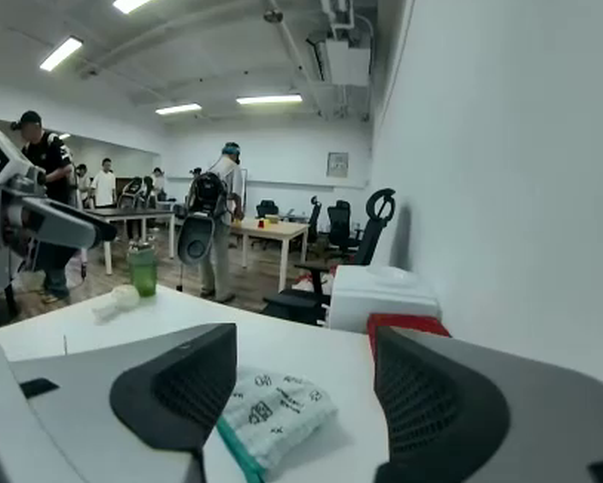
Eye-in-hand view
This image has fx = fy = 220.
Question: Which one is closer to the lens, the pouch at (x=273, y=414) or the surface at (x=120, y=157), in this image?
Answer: pouch at (x=273, y=414)

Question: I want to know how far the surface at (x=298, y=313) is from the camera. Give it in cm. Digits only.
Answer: 98

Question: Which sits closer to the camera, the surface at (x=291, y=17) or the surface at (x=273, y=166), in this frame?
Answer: surface at (x=291, y=17)

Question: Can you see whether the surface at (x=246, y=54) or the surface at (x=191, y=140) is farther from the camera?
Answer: surface at (x=191, y=140)

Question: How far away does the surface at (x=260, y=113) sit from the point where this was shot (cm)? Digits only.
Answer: 481

